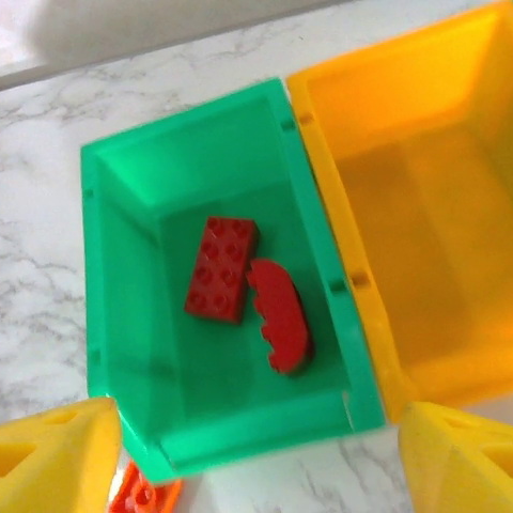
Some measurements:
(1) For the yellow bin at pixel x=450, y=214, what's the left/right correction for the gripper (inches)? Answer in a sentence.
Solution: In the left-right direction, the yellow bin at pixel x=450, y=214 is displaced from the claw by 4.5 inches right.
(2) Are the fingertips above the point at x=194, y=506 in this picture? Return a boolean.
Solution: True.
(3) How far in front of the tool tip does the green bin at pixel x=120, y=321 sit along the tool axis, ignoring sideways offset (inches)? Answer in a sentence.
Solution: The approach depth from the fingertips to the green bin at pixel x=120, y=321 is about 4.1 inches.
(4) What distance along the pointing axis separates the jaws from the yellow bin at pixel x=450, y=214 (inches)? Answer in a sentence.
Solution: Moving straight along its axis, the tool tip reaches the level of the yellow bin at pixel x=450, y=214 after 6.8 inches.
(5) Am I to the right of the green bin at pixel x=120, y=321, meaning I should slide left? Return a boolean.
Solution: true
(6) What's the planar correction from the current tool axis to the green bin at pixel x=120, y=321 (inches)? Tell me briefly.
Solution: It's 2.7 inches left and 1.6 inches down.
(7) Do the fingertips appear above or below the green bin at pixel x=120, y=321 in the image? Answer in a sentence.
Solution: In the image, the fingertips are below the green bin at pixel x=120, y=321.
